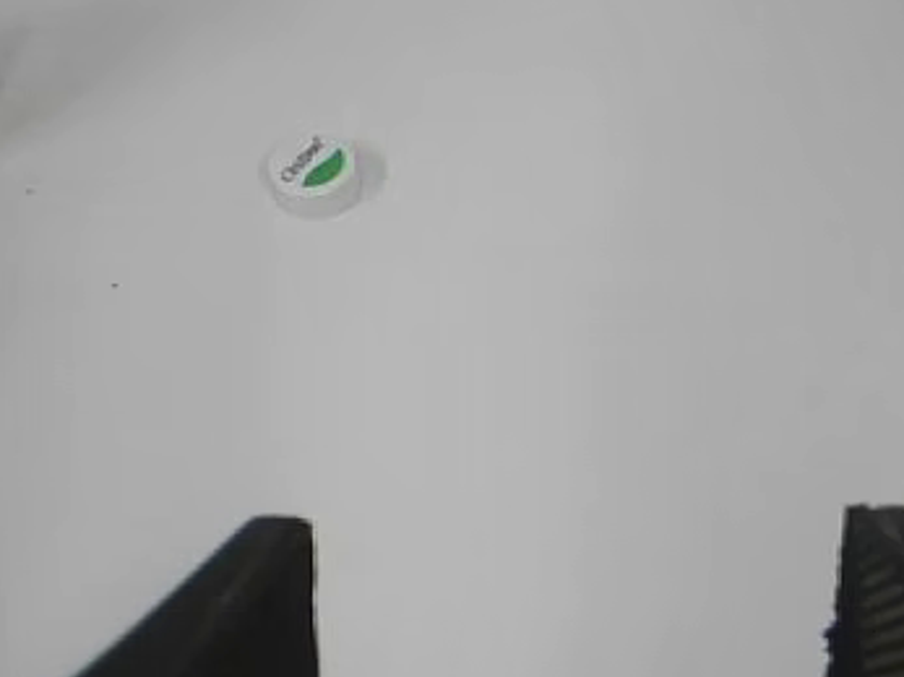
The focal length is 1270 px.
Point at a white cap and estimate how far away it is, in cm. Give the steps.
Location: (313, 178)
Opposite edges: (267, 175), (358, 175)
Apparent size = 358 - 267 = 91 px
True size ~ 3.2 cm
Distance = focal length * true size / apparent size = 1270 * 3.2 / 91 = 44.7 cm
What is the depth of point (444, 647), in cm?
36.1
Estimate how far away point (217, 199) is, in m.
0.46
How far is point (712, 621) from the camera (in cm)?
37.0
